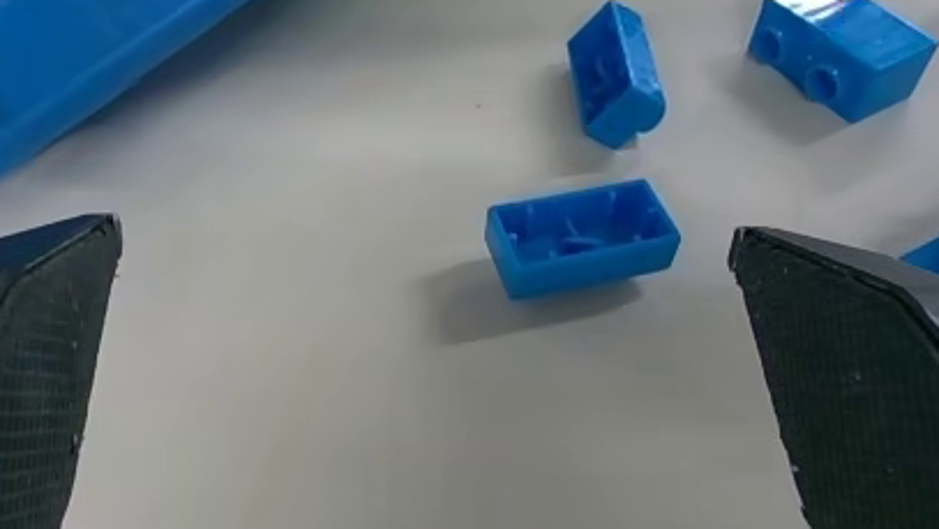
Input: How wide is the small blue brick seen at (598, 236), for grasping purposes?
Output: 1.8 cm
Input: How long is the small blue brick seen at (598, 236) at its longest point?
Output: 3.4 cm
